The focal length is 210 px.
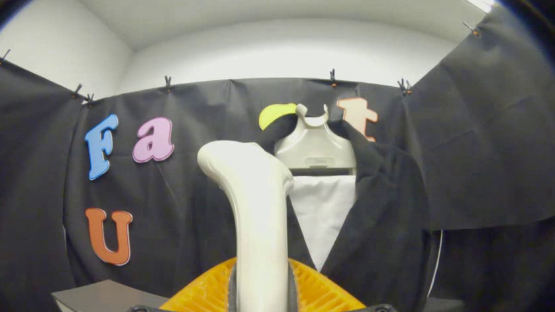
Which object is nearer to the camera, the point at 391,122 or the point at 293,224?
the point at 293,224

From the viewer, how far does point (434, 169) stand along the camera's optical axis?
692 millimetres

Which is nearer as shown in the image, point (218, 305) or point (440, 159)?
point (218, 305)

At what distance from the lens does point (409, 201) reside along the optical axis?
27.8 centimetres

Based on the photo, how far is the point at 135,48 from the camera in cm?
121.9

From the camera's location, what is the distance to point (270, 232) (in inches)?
4.65

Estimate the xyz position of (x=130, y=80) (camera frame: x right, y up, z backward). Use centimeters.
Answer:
(-95.5, 60.5, -107.4)

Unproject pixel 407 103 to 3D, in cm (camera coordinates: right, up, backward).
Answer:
(63.9, 31.1, -87.4)

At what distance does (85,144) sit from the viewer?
758 mm

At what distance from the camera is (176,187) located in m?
0.713

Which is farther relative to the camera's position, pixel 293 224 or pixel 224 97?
pixel 224 97

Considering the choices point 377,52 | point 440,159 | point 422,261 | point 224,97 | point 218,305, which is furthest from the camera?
point 377,52

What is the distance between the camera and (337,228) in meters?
0.270

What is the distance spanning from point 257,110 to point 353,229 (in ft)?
2.290

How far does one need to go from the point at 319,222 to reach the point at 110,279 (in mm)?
959

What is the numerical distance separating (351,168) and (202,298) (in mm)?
284

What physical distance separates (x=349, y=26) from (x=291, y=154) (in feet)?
4.914

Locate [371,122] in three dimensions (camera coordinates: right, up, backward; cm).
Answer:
(42.0, 17.7, -88.5)

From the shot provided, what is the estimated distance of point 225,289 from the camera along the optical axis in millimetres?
90

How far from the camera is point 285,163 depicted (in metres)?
0.323

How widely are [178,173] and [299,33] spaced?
3.976 ft

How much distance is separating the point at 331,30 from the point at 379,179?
4.585ft

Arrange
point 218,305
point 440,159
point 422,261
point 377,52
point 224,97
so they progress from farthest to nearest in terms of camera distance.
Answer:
1. point 377,52
2. point 224,97
3. point 440,159
4. point 422,261
5. point 218,305
